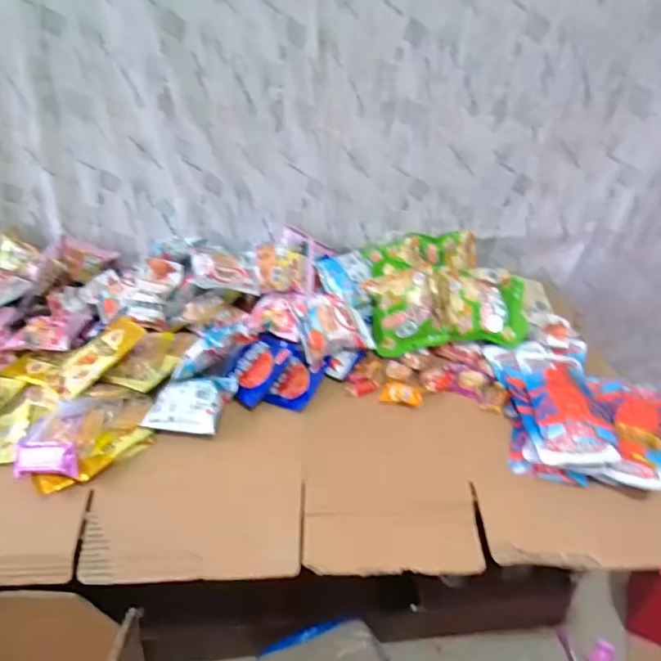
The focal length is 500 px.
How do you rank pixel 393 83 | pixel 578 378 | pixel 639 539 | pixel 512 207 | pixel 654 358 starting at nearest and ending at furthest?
pixel 639 539
pixel 578 378
pixel 393 83
pixel 512 207
pixel 654 358

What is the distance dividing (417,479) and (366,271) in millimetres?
407

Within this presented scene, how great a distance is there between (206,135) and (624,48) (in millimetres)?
737

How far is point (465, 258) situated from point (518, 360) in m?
0.297

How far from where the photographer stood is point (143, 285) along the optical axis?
901 millimetres

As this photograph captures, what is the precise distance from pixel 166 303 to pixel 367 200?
0.434 meters

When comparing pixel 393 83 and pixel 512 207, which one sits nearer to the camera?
pixel 393 83

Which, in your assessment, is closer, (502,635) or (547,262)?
(502,635)

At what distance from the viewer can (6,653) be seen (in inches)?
32.86

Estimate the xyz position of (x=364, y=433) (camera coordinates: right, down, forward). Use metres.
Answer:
(0.050, 0.152, 0.741)

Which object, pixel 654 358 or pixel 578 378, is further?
pixel 654 358

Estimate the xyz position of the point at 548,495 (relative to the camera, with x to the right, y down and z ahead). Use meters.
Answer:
(0.283, 0.214, 0.654)

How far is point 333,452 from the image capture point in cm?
71.0

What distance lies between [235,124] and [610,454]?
0.802m

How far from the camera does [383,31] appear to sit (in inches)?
33.07

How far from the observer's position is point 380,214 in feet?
3.320

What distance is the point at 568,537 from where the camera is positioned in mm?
618

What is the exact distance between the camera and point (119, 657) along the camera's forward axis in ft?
1.868

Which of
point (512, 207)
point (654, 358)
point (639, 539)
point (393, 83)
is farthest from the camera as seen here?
point (654, 358)

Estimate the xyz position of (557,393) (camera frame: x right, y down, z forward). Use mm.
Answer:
(326, 90, 724)

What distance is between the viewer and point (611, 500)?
639 mm

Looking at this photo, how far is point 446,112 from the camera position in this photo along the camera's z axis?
0.913m

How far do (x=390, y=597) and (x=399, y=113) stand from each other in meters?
0.900
